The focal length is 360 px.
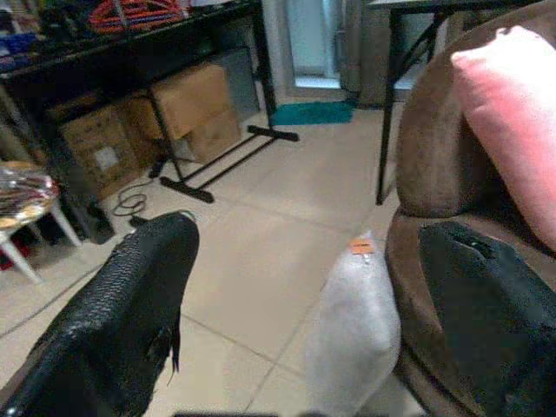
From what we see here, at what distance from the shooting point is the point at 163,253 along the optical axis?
74mm

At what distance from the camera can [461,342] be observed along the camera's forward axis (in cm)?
8.2

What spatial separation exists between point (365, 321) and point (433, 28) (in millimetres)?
909

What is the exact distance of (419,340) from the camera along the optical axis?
638 millimetres

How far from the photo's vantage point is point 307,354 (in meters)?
0.824

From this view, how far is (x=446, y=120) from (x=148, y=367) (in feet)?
2.191

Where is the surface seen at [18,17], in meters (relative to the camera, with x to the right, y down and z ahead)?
(-1.030, -0.746, 1.374)

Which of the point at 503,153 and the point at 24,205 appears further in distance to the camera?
the point at 24,205

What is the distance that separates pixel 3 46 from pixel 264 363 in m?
1.464

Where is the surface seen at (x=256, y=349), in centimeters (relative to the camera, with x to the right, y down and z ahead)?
(-6.7, 37.6, 94.0)

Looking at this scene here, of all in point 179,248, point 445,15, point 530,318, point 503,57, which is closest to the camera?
point 530,318

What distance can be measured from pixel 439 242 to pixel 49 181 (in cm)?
141.6

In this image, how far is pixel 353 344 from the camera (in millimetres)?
589

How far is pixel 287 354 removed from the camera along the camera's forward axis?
3.014 feet

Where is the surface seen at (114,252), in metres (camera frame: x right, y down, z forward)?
(-0.034, 0.009, 0.072)

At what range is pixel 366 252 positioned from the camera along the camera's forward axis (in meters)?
0.678

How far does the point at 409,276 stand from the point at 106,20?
129.1 cm

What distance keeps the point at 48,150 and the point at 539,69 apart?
1.336m

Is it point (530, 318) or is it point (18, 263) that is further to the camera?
point (18, 263)

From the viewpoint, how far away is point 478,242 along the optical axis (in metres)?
0.078

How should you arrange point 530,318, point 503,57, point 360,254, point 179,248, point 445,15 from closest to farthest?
point 530,318 < point 179,248 < point 503,57 < point 360,254 < point 445,15

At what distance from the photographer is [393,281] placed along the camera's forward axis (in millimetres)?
670
